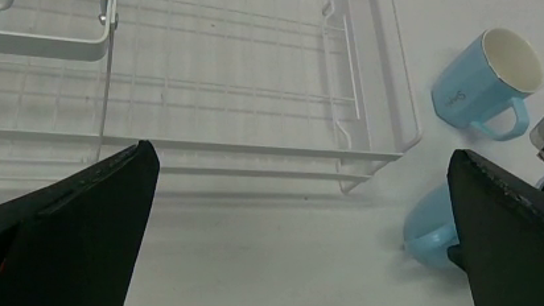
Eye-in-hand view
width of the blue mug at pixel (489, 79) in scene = 3.7 inches
